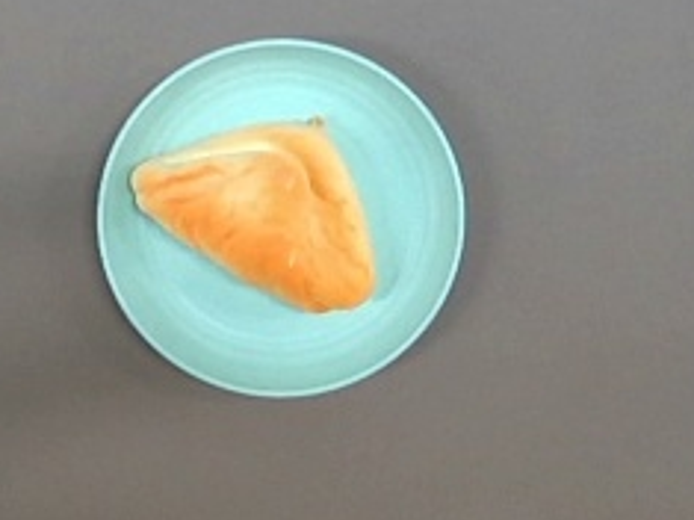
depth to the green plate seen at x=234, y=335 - 64.3 cm
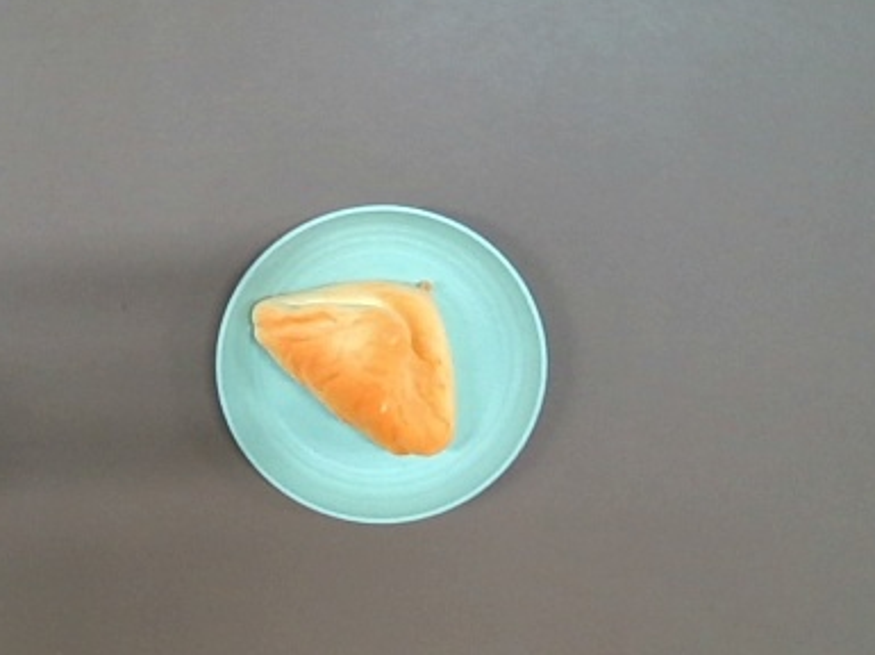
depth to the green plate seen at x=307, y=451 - 56.2 cm
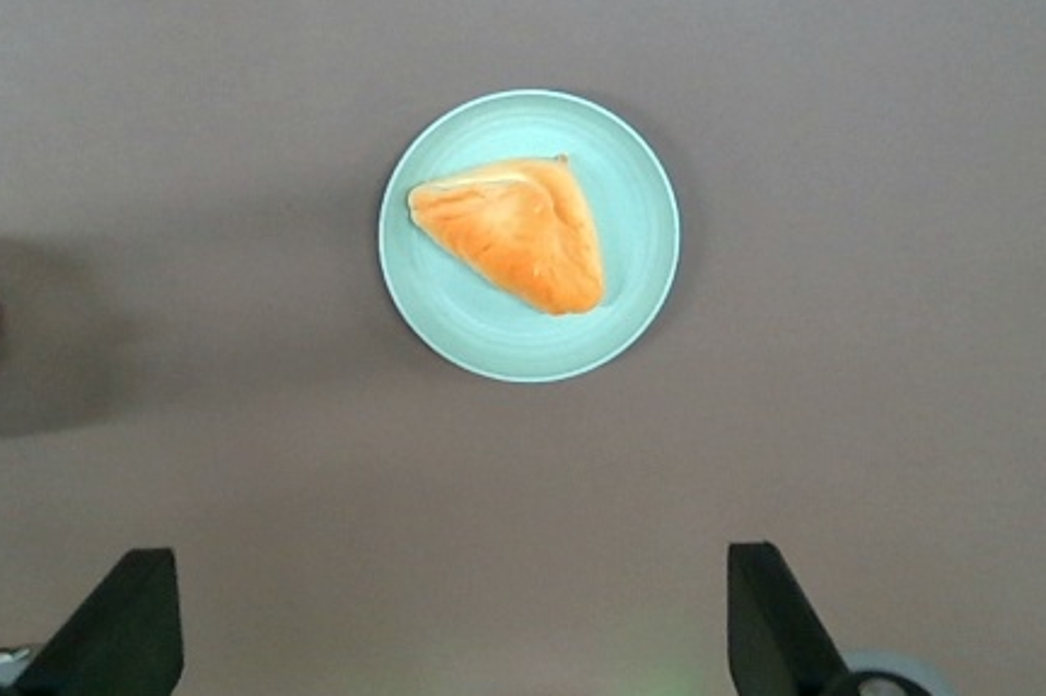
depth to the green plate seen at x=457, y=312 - 64.0 cm
